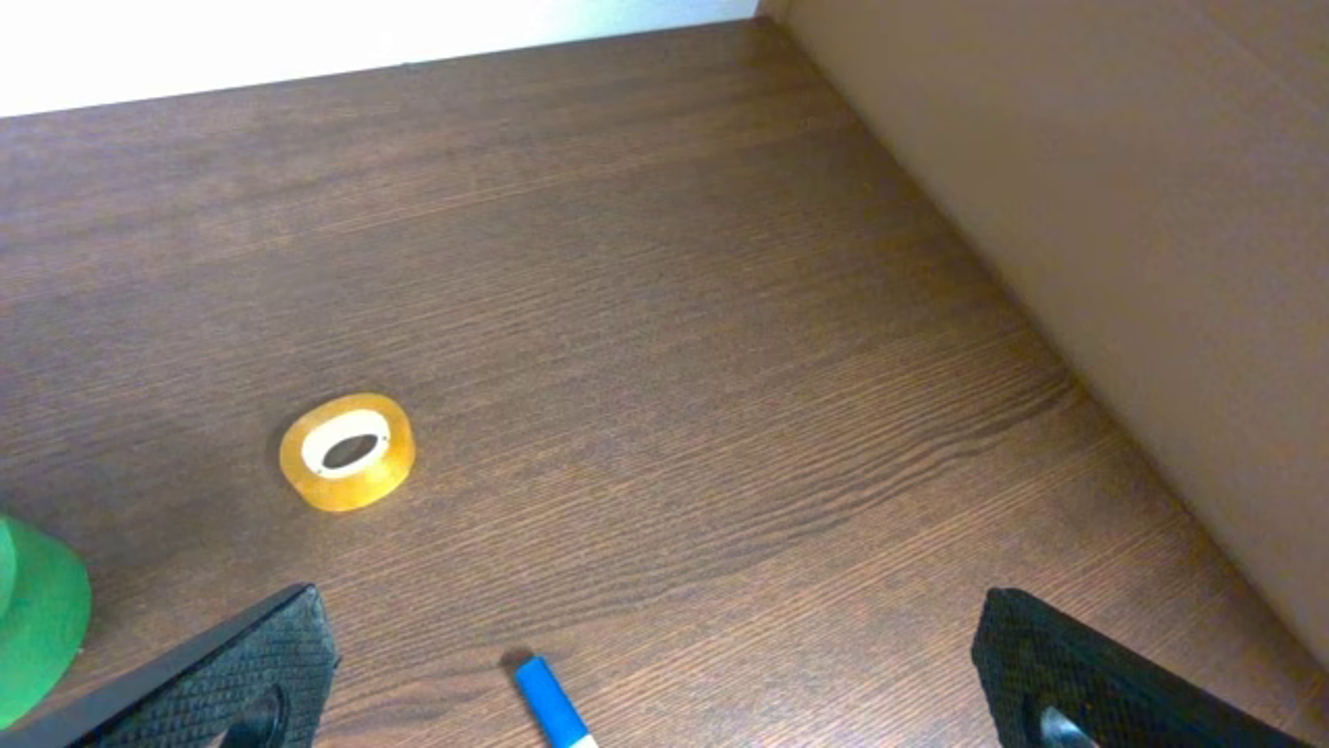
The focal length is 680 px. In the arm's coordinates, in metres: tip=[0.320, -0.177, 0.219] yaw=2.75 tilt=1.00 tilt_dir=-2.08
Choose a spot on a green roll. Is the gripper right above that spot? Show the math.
Green roll: pixel (44, 574)
Going straight down, the gripper lands at: (564, 737)
Gap right in the picture ≈ -0.207 m
Gap up in the picture ≈ 0.050 m
Picture right, in the arm's axes = (cos(yaw), sin(yaw)) = (cos(2.75), sin(2.75)) = (-0.924, 0.382)
Picture up, in the arm's axes = (-sin(yaw), cos(yaw)) = (-0.382, -0.924)
Move = gap right × picture right + gap up × picture up = -0.207 × (-0.924, 0.382) + 0.050 × (-0.382, -0.924) = (0.172, -0.125) m
Goal = tip + move = (0.320, -0.177) + (0.172, -0.125) = (0.492, -0.302) m
Length of the move = √(0.172² + (-0.125)²) = 0.213 m
Lined up (within 0.02 m)? 0.213 ≥ 0.02, so no
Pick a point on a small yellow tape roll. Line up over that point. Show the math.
Small yellow tape roll: pixel (339, 487)
Going straight down, the gripper lands at: (564, 737)
Gap right in the picture ≈ -0.112 m
Gap up in the picture ≈ 0.099 m
Picture right, in the arm's axes = (cos(yaw), sin(yaw)) = (cos(2.75), sin(2.75)) = (-0.924, 0.382)
Picture up, in the arm's axes = (-sin(yaw), cos(yaw)) = (-0.382, -0.924)
Move = gap right × picture right + gap up × picture up = -0.112 × (-0.924, 0.382) + 0.099 × (-0.382, -0.924) = (0.066, -0.134) m
Goal = tip + move = (0.320, -0.177) + (0.066, -0.134) = (0.386, -0.311) m
Length of the move = √(0.066² + (-0.134)²) = 0.149 m
Lined up already (within 0.02 m)? 0.149 ≥ 0.02, so no
